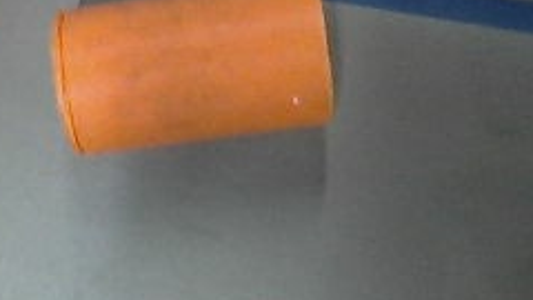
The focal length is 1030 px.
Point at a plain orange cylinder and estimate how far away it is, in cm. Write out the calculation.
Position in the image: (229, 58)
Endpoints: (54, 82), (327, 46)
Size in the image = √((327 − 54)² + (82 − 46)²) = 275 px
Physical size ≈ 7.9 cm
Depth = focal length × physical size / size in the image = 1030 × 7.9 / 275 = 29.6 cm
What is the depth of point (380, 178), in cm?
33.4
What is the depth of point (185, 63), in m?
0.296
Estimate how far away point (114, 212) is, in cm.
34.6
